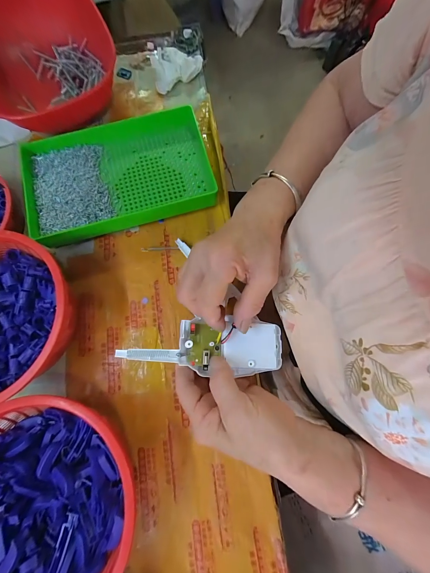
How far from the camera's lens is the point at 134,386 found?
0.299 metres

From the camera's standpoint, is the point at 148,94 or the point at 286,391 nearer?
the point at 286,391

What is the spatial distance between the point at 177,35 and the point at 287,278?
447mm

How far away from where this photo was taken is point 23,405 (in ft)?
0.733

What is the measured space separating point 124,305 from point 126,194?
15.6 centimetres

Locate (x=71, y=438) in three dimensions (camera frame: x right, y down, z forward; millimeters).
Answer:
(-147, 156, 252)

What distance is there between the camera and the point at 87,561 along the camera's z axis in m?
0.215

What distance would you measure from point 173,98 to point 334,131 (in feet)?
0.892

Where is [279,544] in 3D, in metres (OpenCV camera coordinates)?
(0.067, 0.265, 0.252)

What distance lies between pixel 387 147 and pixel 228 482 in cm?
34.4

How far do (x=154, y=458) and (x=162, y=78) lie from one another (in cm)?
53.6

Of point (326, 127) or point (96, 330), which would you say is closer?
point (326, 127)

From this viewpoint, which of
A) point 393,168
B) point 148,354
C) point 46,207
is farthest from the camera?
point 46,207

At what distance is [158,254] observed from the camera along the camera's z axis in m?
0.332

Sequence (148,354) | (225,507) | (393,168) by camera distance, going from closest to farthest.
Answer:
(393,168) < (148,354) < (225,507)

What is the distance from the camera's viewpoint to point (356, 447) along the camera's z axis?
0.225 meters

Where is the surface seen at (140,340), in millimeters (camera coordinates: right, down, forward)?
(-93, 68, 306)

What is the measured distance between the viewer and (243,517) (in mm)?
264

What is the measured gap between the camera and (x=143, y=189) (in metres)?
0.346

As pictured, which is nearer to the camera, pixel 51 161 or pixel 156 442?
pixel 156 442

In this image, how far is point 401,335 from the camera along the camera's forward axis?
15.6cm

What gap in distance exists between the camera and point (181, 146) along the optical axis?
1.176 ft

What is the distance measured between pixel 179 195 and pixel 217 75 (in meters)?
1.313
